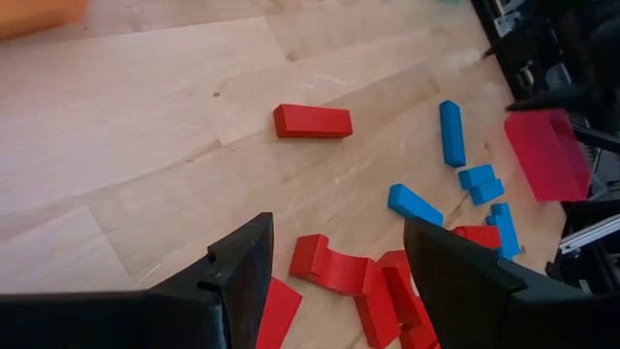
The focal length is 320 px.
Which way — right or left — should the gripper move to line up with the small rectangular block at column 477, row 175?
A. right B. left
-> A.
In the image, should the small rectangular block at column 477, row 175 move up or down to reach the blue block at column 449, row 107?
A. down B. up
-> B.
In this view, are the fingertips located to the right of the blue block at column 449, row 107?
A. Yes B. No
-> B.
